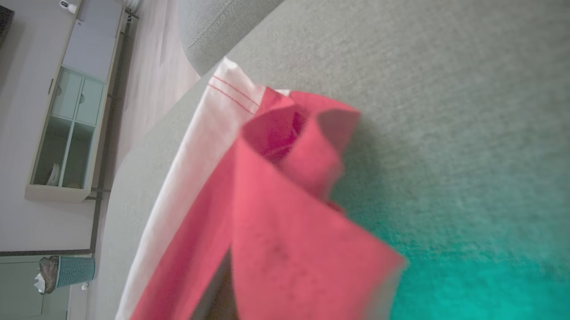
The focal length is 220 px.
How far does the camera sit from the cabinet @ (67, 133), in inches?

It's 64.2in away.

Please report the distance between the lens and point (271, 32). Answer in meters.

Looks like 0.140m.

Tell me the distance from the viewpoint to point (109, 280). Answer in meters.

0.291m from the camera.

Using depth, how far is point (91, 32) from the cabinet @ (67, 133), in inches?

Roughly 38.6in in a straight line.

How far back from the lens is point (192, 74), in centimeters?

Depth: 111.7cm.

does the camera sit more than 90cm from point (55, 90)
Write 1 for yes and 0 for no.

1

